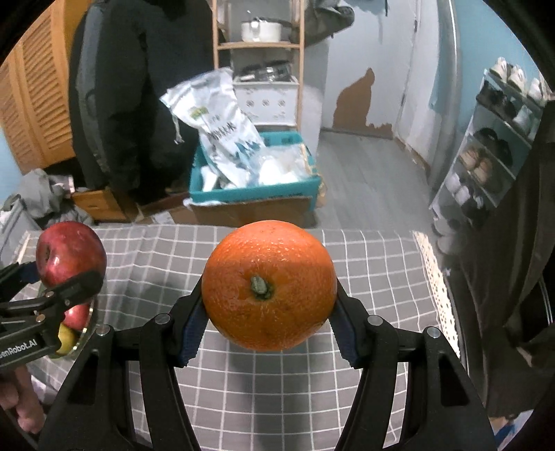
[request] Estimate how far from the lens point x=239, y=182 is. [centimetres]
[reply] around 58.2 cm
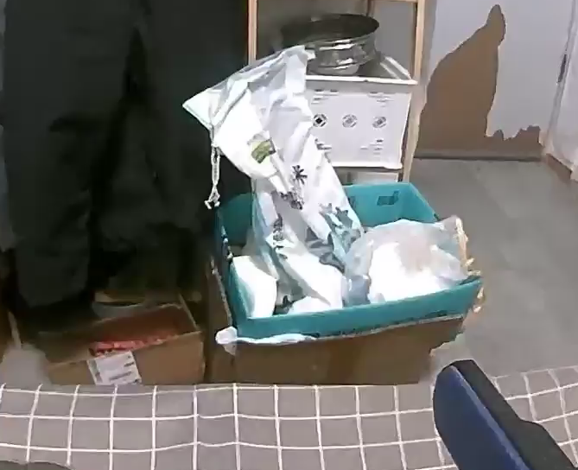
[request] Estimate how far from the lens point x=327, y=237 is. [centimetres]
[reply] around 72.5 cm
